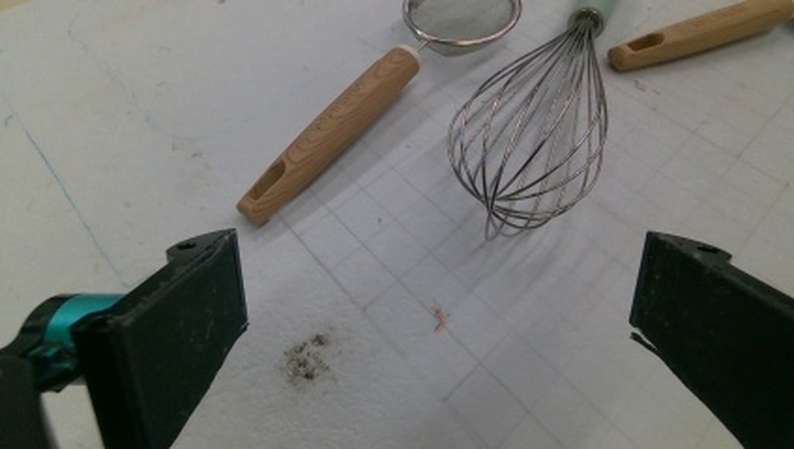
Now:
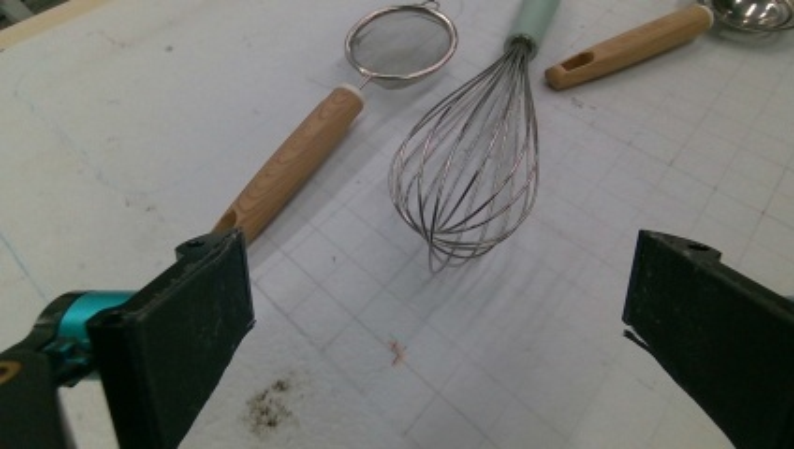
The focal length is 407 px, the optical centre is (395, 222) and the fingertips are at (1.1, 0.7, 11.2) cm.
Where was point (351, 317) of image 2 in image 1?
[394, 279]
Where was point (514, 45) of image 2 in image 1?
[580, 20]
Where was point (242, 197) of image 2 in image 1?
[292, 148]
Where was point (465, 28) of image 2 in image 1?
[526, 2]
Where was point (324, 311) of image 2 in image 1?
[367, 271]
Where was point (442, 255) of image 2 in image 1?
[498, 221]
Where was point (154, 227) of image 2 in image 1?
[199, 173]
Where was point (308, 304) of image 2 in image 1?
[350, 262]
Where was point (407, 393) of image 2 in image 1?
[448, 360]
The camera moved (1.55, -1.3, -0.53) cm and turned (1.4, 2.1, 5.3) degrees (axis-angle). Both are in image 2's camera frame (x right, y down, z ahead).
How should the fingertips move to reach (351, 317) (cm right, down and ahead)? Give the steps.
Same point in image 1: (394, 279)
Lens distortion: small
Without the rotation = (394, 279) rotated by (-1.4, -2.1, -5.3) degrees = (385, 290)
Shift in x = 385 - 351 = 34 px
Pixels from centre = 385 - 395 = -10 px
Depth = (focal length · move right - pixels from centre · move ahead) / shift = (407 · 1.55 - (-10) · (-0.53)) / 34 = (630.85 - 5.3) / 34 = 625.55 / 34 = 18.4 cm
Right of the camera = (x - centre x) · depth / focal length = (351 - 395) · 18.4 / 407 = -2.0 cm
Down from the camera = (y - centre y) · depth / focal length = (317 - 222) · 18.4 / 407 = 4.3 cm
Offset = (right, down, depth) - fingertips = (-2.0, 4.3, 18.4) - (1.1, 0.7, 11.2) = (-3.1, 3.6, 7.2) cm
Between the fingers? no
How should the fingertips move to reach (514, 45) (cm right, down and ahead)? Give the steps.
Same point in image 1: (580, 20)
Lens distortion: small
Without the rotation = (580, 20) rotated by (-1.4, -2.1, -5.3) degrees = (542, 20)
Shift in x = 542 - 514 = 28 px
Pixels from centre = 542 - 395 = 147 px
Depth = (focal length · move right - pixels from centre · move ahead) / shift = (407 · 1.55 - 147 · (-0.53)) / 28 = (630.85 - (-77.91)) / 28 = 708.76 / 28 = 25.3 cm
Right of the camera = (x - centre x) · depth / focal length = (514 - 395) · 25.3 / 407 = 7.4 cm
Down from the camera = (y - centre y) · depth / focal length = (45 - 222) · 25.3 / 407 = -11.0 cm
Offset = (right, down, depth) - fingertips = (7.4, -11.0, 25.3) - (1.1, 0.7, 11.2) = (6.3, -11.7, 14.1) cm
Between the fingers? no
